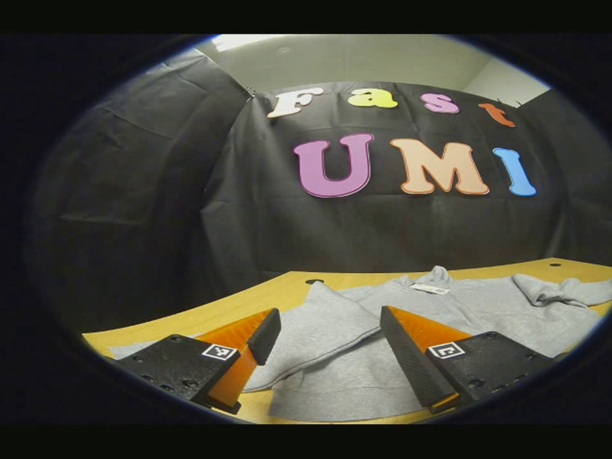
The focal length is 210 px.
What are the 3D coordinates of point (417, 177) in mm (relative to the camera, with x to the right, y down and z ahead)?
(384, -213, 618)

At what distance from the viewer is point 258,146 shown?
79.8cm

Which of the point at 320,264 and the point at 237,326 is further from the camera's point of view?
the point at 320,264

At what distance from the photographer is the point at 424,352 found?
6.7cm

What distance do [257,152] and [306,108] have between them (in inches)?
12.55

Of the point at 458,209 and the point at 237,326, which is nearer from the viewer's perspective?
the point at 237,326

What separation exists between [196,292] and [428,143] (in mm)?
1162

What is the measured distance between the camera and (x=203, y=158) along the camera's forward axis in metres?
0.730

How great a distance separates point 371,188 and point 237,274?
2.065 ft

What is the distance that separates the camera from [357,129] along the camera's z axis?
703 millimetres

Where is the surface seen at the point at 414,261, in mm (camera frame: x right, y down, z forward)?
(370, 125, 618)

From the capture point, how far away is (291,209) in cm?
75.6

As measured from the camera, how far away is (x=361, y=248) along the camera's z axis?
2.284 feet

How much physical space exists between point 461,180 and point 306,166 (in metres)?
0.589

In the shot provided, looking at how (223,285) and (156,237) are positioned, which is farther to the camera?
(223,285)

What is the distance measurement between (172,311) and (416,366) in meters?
0.810

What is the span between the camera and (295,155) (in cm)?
76.4

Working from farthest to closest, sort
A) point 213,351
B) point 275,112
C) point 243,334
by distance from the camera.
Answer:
point 275,112
point 243,334
point 213,351

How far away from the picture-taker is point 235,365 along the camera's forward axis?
66mm

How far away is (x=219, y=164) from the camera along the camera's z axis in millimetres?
805

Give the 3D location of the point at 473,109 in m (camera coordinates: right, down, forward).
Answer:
(0.773, -0.681, 0.555)

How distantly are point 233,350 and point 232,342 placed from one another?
0.66 inches

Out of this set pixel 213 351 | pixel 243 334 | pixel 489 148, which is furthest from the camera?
pixel 489 148
